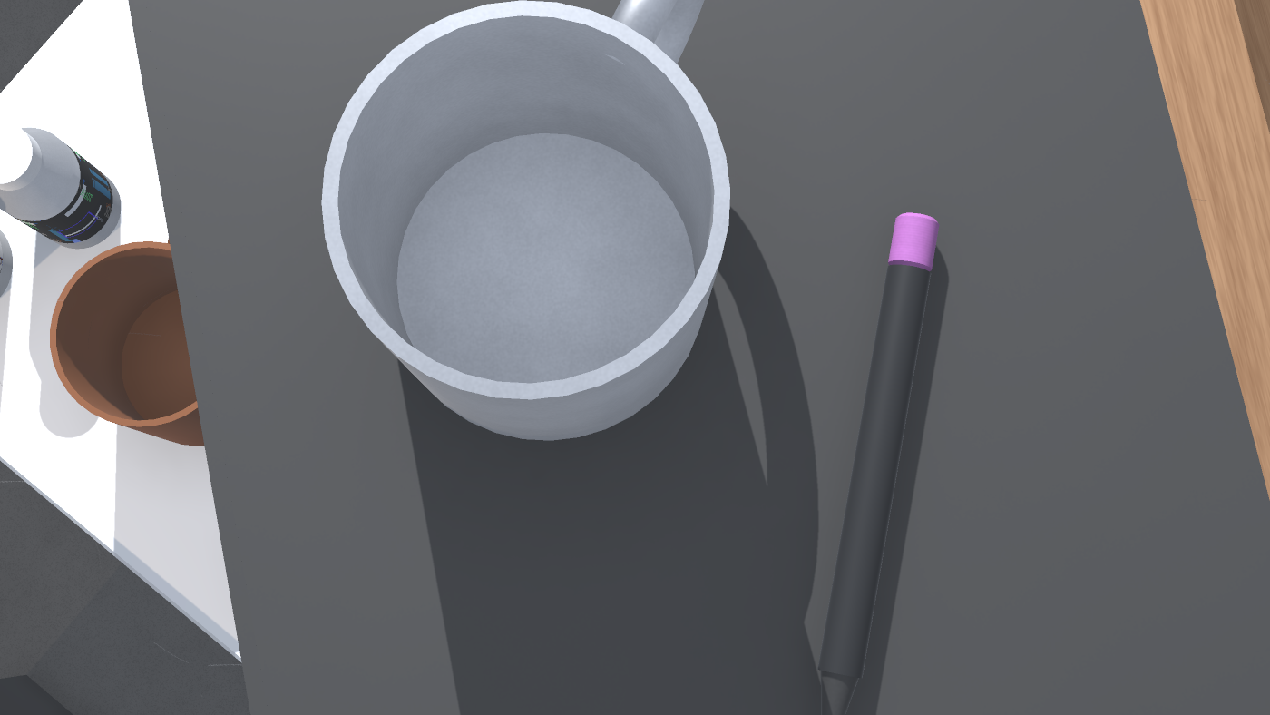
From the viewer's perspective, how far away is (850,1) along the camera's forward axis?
39.9cm

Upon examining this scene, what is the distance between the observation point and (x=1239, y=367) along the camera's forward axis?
546 mm

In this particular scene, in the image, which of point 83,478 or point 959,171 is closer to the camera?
point 959,171

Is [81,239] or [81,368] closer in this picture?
[81,368]

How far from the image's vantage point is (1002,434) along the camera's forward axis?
384 millimetres

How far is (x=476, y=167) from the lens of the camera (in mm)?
388

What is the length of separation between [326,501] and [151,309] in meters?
0.533

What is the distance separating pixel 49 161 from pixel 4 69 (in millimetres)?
1186

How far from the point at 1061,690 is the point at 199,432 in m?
0.545

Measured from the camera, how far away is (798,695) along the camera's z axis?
0.376 m

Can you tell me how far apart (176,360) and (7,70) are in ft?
3.786

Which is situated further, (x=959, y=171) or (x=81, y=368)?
(x=81, y=368)

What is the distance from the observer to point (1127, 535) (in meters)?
0.381

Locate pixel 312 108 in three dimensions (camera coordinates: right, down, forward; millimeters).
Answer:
(-78, -60, 394)

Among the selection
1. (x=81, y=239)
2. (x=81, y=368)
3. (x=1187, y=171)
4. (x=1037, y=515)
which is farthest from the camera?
(x=81, y=239)

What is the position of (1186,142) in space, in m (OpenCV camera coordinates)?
(0.188, -0.073, 0.556)

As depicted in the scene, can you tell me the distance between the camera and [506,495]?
38.1 cm

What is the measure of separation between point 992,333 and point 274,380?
0.558 feet

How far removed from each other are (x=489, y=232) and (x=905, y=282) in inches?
3.86

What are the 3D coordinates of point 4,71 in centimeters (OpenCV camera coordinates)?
(-72.2, -32.8, 187.2)

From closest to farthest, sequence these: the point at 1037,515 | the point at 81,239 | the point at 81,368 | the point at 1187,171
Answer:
the point at 1037,515, the point at 1187,171, the point at 81,368, the point at 81,239

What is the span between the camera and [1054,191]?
393 mm

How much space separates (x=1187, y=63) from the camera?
1.838 ft
